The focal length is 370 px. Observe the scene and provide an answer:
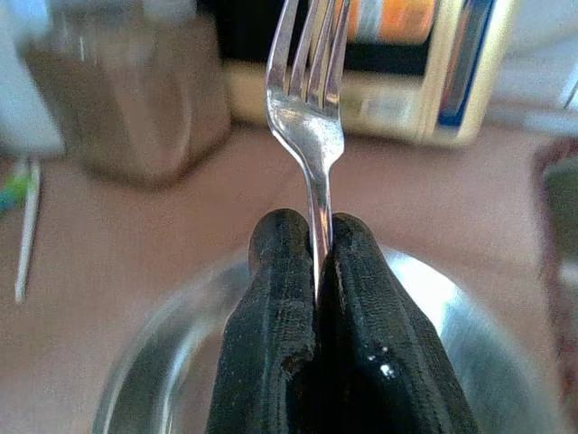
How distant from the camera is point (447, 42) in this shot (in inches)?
9.62

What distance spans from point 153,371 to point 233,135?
22.0 cm

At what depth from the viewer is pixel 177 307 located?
0.19 meters

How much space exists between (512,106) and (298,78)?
1.052 feet

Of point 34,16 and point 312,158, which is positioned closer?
point 312,158

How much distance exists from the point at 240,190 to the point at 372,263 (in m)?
0.21

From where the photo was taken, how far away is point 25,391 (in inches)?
6.72

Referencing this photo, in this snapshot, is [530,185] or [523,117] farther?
[523,117]

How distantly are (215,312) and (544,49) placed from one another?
0.40 meters

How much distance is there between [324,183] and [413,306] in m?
0.04

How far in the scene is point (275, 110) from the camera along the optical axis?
0.364 feet

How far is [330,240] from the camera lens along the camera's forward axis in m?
0.09

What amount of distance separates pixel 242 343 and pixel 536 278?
213mm

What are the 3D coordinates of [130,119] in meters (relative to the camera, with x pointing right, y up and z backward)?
(-0.114, 0.069, -0.256)

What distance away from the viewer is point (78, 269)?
223 mm

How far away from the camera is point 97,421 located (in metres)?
0.16

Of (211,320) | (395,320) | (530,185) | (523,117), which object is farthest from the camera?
(523,117)

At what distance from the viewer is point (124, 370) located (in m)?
0.17

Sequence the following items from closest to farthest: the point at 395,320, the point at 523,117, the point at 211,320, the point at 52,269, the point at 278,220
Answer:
the point at 395,320 < the point at 278,220 < the point at 211,320 < the point at 52,269 < the point at 523,117

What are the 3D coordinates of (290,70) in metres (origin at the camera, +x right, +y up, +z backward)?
(0.000, 0.046, -0.114)

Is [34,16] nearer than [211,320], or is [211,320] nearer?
[211,320]

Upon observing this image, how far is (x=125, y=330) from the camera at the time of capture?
0.19 m

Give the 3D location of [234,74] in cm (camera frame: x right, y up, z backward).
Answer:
(-5.1, 12.9, -32.5)
